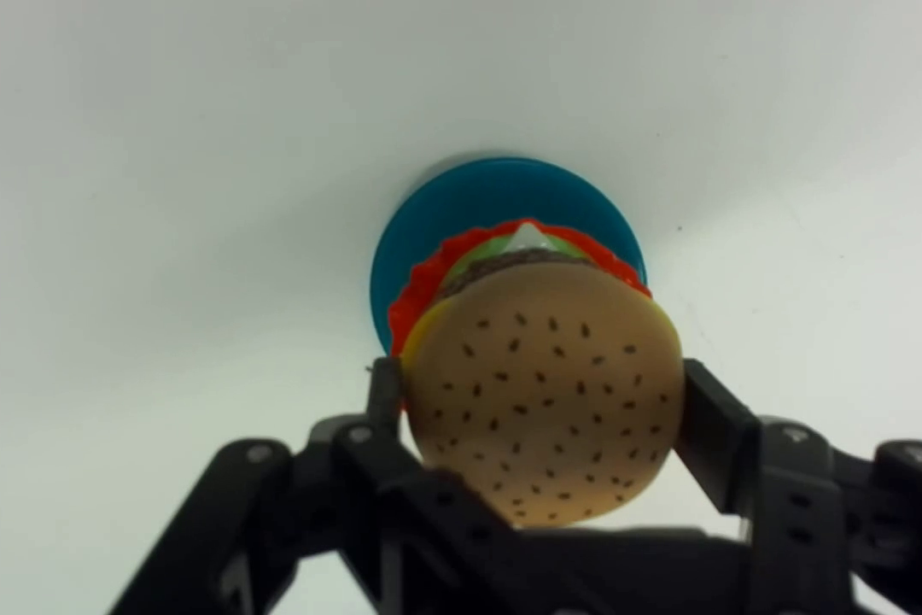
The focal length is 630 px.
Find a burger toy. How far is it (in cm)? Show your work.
Pixel: (526, 330)
Edge pixels: (405, 382), (652, 299)
Size in pixels = √((652 - 405)² + (382 - 299)²) = 261 px
Physical size ≈ 6.0 cm
Distance from the camera = focal length × physical size / size in pixels = 630 × 6.0 / 261 = 14.5 cm
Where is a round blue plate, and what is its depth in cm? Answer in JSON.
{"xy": [496, 190], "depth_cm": 21.9}
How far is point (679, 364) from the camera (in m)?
0.140
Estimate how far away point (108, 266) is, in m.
0.262
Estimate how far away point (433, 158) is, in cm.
22.9
